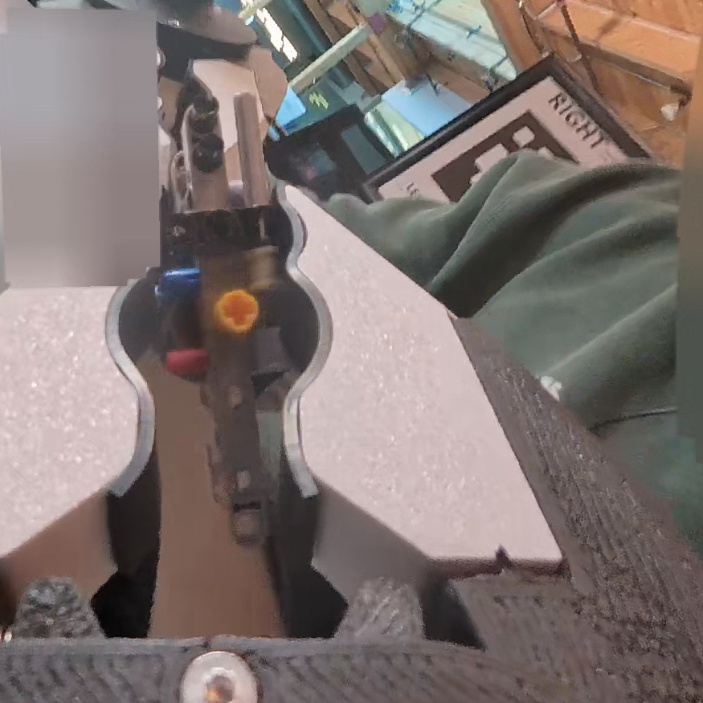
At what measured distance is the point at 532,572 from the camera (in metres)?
0.072

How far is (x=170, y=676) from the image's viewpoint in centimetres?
5.4

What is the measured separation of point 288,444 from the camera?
0.256 feet

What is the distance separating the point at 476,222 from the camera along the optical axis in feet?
1.415

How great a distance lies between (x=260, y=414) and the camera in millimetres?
374

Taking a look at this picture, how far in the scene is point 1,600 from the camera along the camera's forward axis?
0.202 ft

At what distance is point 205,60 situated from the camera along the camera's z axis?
221 mm

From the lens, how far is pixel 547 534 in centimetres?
7.5

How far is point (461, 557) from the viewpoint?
0.234ft
